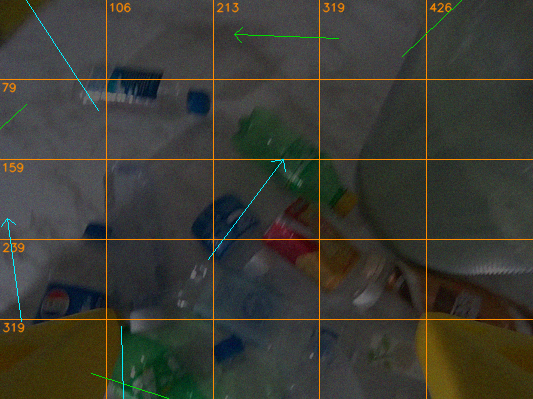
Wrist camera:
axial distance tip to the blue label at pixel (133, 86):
334 millimeters.
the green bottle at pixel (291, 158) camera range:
351 millimeters.
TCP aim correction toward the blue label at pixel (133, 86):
160 millimeters to the left / 37 millimeters up.
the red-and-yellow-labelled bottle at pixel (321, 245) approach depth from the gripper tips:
206 millimeters.
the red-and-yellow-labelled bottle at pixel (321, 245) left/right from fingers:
51 millimeters to the right.
